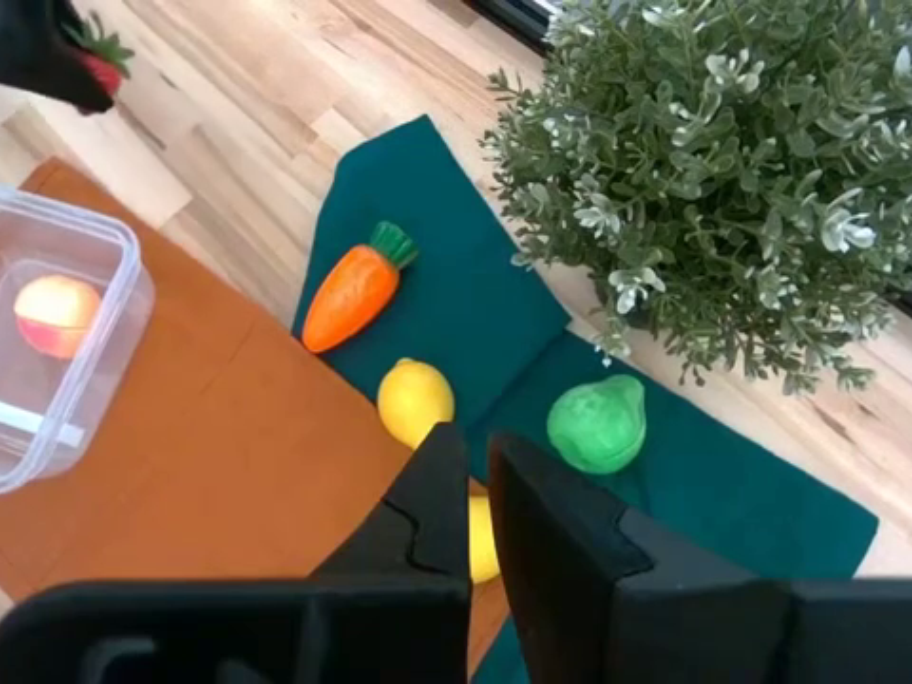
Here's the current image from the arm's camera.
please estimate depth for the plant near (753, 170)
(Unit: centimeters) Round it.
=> Close to 21 cm.
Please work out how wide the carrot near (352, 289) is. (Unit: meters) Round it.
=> Approximately 0.04 m.
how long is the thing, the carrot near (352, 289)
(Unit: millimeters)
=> 92 mm.
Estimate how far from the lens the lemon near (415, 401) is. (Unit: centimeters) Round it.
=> The camera is 34 cm from the lemon near (415, 401).
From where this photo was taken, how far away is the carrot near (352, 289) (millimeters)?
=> 371 mm from the camera.
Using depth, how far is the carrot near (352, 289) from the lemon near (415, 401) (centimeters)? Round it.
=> Around 8 cm, point to point.
